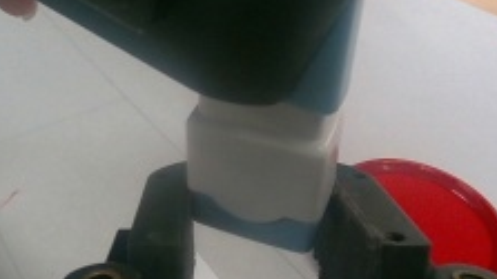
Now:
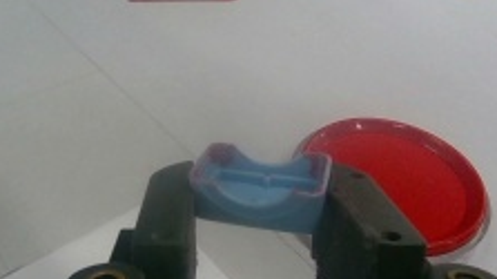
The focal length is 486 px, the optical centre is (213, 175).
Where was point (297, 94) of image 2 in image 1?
hidden
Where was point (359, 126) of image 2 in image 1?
[386, 167]
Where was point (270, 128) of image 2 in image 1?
hidden
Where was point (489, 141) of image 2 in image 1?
out of view
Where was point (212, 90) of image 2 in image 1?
hidden
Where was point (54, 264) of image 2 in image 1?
out of view
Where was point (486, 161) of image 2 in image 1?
out of view
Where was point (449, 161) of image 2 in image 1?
[475, 207]
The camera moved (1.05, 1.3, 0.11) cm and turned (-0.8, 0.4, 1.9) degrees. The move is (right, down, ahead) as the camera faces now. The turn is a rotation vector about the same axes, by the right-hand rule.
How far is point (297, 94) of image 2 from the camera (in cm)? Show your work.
In image 1: hidden, so can't triangulate
Estimated depth ≈ 26.0 cm
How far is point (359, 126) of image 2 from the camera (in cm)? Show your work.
In image 1: (386, 167)
Lens distortion: small
Corrected for the turn = (386, 167) rotated by (0.8, -0.4, -1.9) degrees = (382, 155)
Parallax in y = 155 − 126 = 29 px
Pixels from centre = 155 − 175 = -20 px
Depth = (focal length × move down − pixels from centre × move ahead) / parallax = (486 × 1.3 − (-20) × 0.11) / 29 = (631.8 − (-2.2)) / 29 = 634 / 29 = 21.9 cm
